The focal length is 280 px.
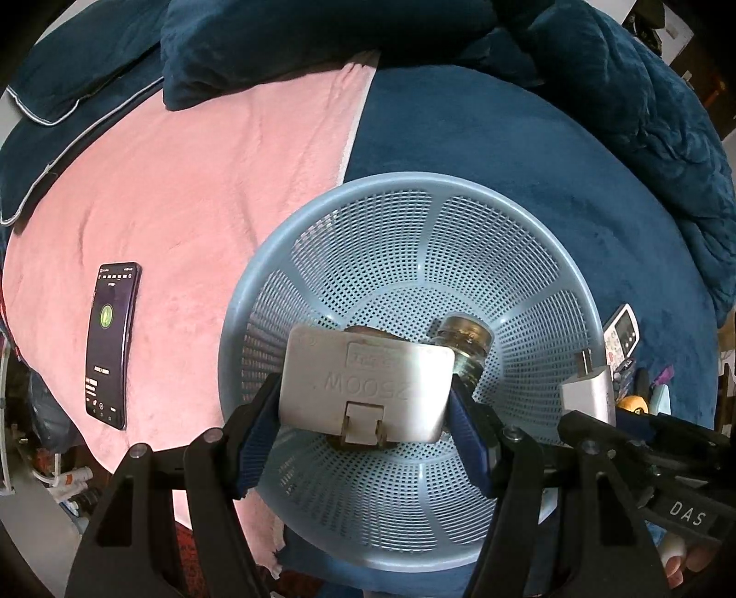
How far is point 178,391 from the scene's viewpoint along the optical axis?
18.3cm

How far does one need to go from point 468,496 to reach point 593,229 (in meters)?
0.357

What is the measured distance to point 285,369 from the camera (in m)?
0.098

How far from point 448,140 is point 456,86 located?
176mm

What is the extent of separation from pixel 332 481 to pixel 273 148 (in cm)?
31.1

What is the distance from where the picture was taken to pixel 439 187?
0.181 meters

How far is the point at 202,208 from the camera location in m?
0.228

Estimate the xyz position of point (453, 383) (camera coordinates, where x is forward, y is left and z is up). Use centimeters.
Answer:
(10.3, -3.3, -3.0)

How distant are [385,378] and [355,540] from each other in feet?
0.346

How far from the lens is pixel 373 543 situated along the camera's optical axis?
11.9 centimetres

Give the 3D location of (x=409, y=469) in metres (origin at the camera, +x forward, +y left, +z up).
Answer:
(0.189, -0.032, -0.124)

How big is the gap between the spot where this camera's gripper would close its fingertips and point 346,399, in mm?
34

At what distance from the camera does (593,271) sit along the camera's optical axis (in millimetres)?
264

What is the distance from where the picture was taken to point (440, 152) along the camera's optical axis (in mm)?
287

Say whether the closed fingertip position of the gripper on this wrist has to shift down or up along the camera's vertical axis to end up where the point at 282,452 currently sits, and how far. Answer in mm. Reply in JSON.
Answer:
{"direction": "down", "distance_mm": 51}

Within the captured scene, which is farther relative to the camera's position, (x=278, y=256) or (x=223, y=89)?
(x=223, y=89)

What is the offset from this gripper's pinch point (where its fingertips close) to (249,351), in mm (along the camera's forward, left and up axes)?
(16, 65, 10)

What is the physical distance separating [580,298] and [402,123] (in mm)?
284

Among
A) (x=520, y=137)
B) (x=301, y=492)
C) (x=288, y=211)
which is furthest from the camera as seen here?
(x=520, y=137)

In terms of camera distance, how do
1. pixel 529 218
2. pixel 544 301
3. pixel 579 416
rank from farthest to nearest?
pixel 544 301 > pixel 529 218 > pixel 579 416

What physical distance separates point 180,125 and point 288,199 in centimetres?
23.7

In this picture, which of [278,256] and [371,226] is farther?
[371,226]

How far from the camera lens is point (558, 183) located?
0.300 m

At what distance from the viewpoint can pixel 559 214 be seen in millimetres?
281

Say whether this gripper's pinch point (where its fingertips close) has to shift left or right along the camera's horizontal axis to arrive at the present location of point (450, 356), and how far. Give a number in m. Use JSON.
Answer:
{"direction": "right", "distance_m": 0.032}

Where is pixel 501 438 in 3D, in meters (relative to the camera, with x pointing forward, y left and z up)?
(0.071, -0.040, -0.039)

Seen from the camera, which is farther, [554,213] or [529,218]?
[554,213]
